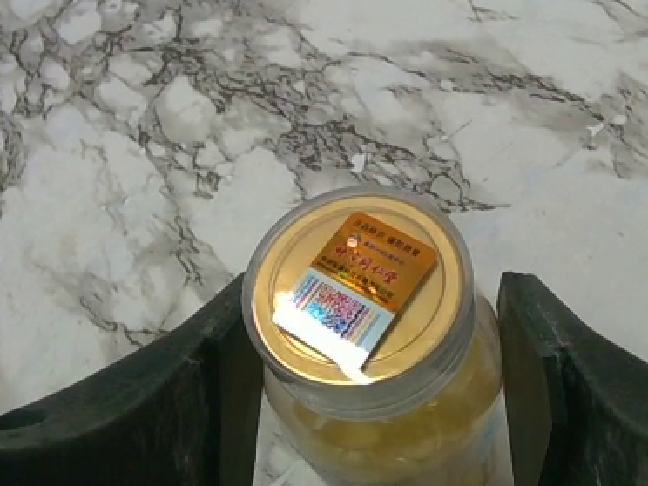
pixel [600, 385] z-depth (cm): 8
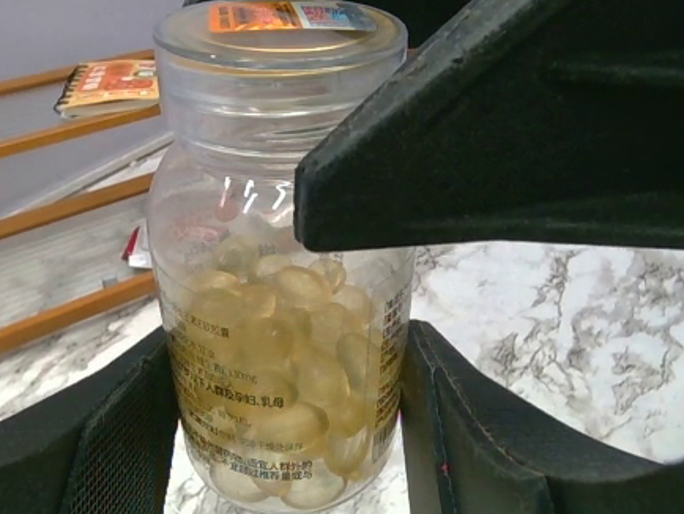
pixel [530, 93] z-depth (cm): 7
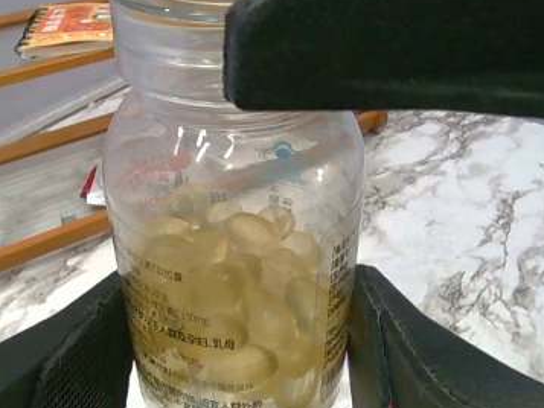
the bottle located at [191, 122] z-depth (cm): 9
